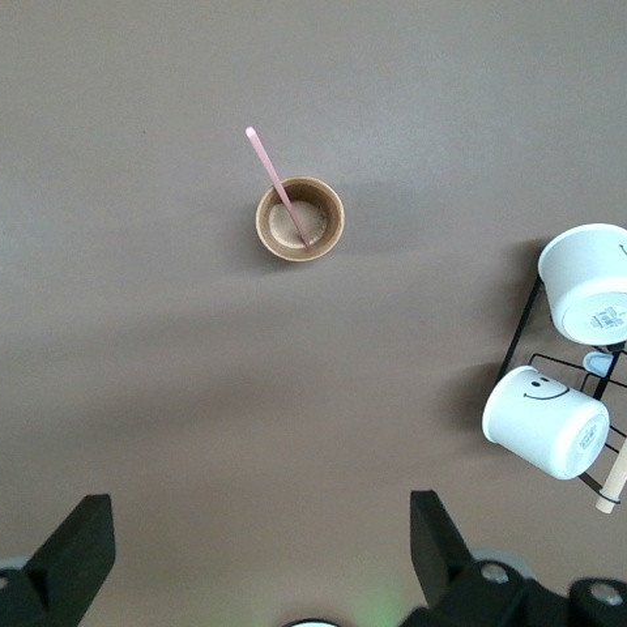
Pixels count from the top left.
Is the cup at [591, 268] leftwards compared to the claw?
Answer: no
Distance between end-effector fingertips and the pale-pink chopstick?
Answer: 38.7 cm
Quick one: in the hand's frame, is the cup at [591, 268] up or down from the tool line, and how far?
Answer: 6.8 cm up
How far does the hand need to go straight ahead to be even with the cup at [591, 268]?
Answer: 30.5 cm
